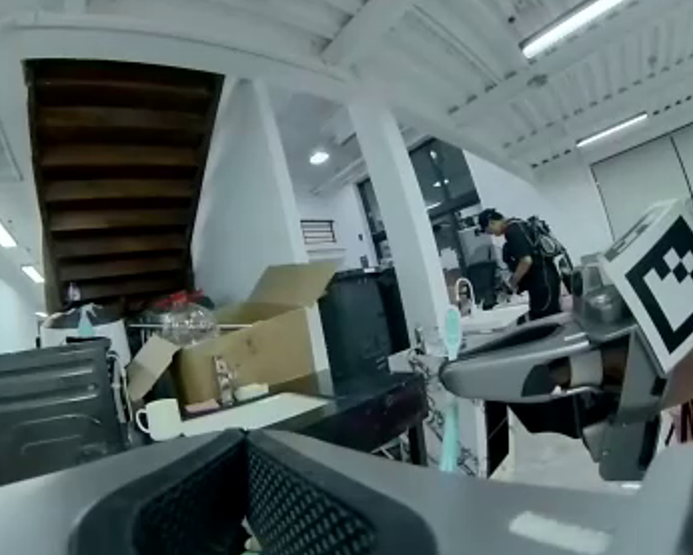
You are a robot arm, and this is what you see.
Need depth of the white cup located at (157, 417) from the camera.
The white cup located at (157, 417) appears at a camera distance of 23.2 in.
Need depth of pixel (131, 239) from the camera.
Pixel (131, 239) appears at a camera distance of 79.4 in.
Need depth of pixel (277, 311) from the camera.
Pixel (277, 311) appears at a camera distance of 53.5 in.
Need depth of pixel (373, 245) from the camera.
Pixel (373, 245) appears at a camera distance of 271.7 in.
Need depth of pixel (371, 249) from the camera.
Pixel (371, 249) appears at a camera distance of 272.5 in.
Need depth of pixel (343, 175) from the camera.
Pixel (343, 175) appears at a camera distance of 252.3 in.
